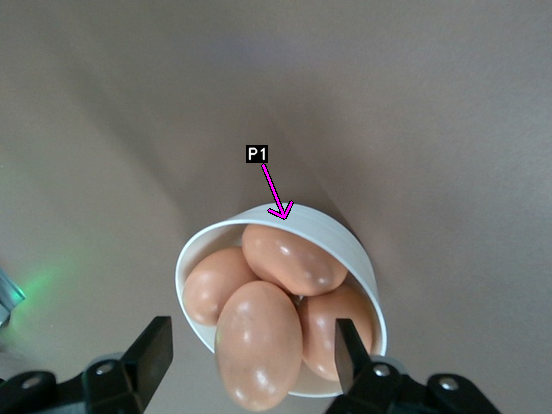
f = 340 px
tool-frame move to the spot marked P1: right 1 cm, up 5 cm and forward 1 cm
